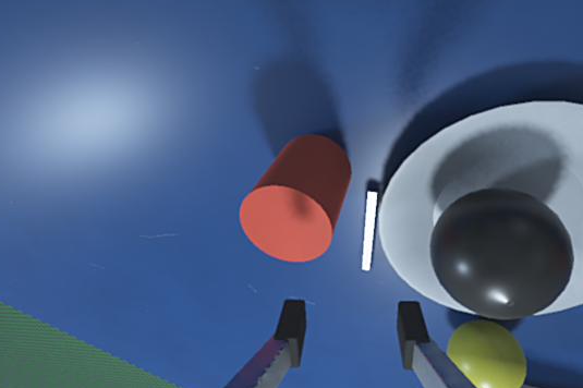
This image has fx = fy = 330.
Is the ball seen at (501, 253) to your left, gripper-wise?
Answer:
no
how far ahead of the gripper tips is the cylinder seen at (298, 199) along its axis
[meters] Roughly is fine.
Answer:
roughly 0.03 m
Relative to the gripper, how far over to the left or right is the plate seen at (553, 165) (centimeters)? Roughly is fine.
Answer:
right by 11 cm
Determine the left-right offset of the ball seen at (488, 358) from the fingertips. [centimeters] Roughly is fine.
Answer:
right by 9 cm
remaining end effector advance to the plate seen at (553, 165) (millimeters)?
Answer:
roughly 64 mm
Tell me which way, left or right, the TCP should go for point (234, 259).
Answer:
left
